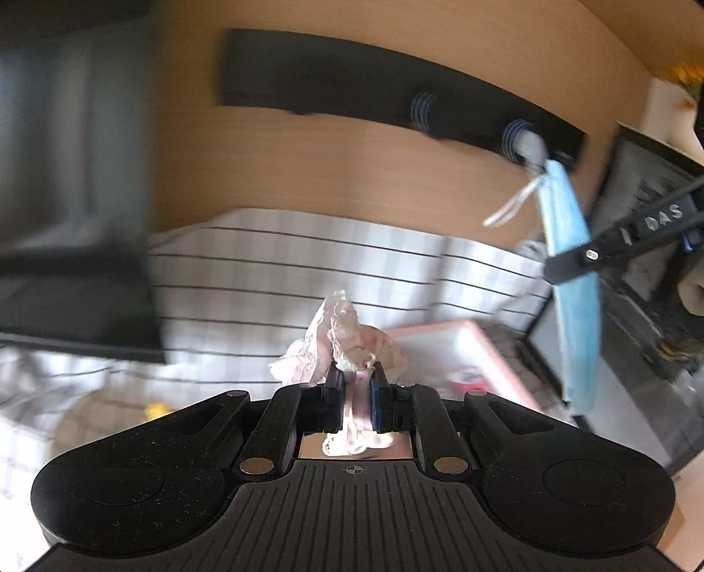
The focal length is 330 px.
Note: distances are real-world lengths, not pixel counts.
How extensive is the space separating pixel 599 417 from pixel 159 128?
0.621 meters

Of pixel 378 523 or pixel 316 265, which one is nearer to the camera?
pixel 378 523

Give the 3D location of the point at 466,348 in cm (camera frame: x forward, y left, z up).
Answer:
(45.4, -16.6, -7.9)

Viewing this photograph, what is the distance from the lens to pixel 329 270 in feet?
1.319

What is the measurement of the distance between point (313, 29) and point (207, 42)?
0.106m

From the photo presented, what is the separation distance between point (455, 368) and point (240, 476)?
0.416 metres

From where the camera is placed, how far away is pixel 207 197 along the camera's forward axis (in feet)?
1.056

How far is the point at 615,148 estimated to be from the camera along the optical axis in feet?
1.100

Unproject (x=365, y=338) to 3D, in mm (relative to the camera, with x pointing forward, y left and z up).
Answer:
(132, -5, -18)

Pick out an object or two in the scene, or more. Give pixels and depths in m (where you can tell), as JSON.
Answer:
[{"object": "dark screen", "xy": [66, 176]}, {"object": "wooden wall", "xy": [352, 167], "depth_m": 0.355}, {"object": "pink box", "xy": [462, 348], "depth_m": 0.459}, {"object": "checked tablecloth", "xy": [273, 269], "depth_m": 0.373}, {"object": "mask", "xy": [574, 285], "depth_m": 0.205}]

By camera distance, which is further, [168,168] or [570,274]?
[168,168]

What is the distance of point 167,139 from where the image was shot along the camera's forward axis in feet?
0.869

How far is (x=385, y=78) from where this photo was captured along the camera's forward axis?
0.282m

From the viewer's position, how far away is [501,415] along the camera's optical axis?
0.078m

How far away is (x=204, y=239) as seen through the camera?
0.329 metres

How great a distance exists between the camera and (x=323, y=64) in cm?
26.2

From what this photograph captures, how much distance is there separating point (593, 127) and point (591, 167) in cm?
6.8

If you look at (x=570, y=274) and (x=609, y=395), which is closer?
(x=570, y=274)
